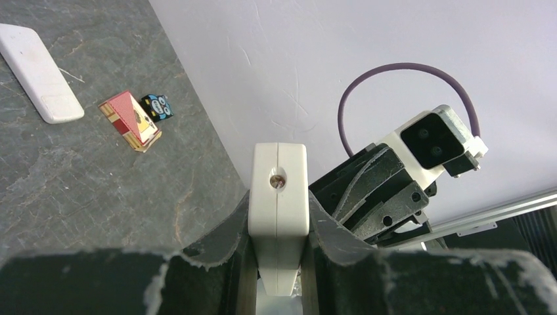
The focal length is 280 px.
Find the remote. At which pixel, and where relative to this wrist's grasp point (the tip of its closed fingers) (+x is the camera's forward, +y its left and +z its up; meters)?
(278, 190), offset (-0.052, 0.000, 0.007)

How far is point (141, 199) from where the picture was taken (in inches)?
18.48

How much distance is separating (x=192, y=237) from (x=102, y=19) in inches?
18.09

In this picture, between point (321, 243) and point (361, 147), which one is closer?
point (321, 243)

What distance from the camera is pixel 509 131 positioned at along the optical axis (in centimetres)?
70.4

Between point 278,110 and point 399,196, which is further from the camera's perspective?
point 278,110

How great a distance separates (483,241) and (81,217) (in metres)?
1.058

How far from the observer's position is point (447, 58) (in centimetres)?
68.4

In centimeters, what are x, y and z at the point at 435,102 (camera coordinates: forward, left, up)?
(71.8, -38.9, 14.2)

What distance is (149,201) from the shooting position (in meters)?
0.484

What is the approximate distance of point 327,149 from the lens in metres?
0.802

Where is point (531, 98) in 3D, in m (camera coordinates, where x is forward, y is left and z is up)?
(0.673, -0.595, 0.143)

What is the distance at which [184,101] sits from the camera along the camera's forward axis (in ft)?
2.340

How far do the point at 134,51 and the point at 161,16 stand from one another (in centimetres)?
23.3

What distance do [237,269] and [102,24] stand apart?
2.103ft

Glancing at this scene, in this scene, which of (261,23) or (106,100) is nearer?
(106,100)

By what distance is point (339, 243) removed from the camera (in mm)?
79

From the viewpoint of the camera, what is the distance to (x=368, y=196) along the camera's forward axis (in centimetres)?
22.1
